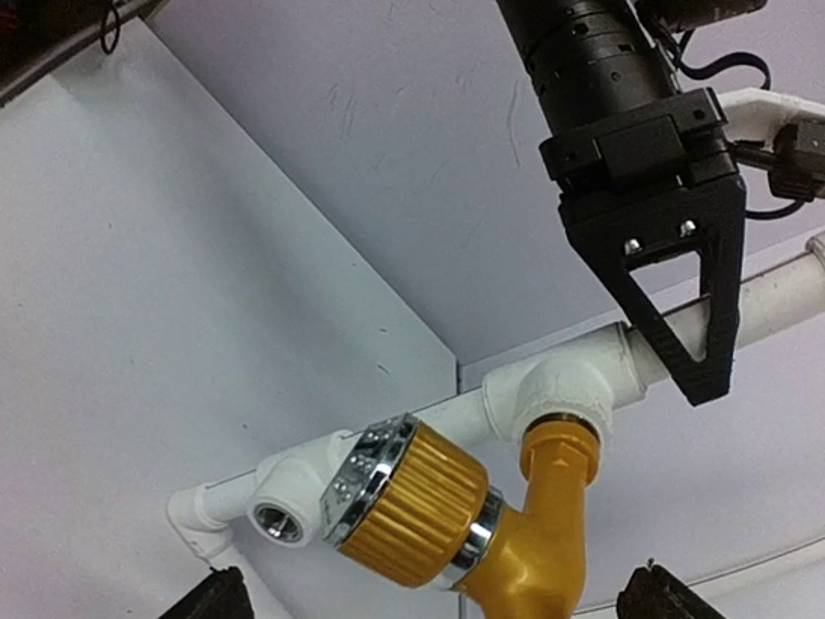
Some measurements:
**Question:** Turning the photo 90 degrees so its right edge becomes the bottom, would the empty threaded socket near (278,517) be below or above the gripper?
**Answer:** above

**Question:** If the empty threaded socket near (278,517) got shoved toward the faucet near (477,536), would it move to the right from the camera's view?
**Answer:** yes

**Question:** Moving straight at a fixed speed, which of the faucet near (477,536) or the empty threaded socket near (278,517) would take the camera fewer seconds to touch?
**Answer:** the faucet

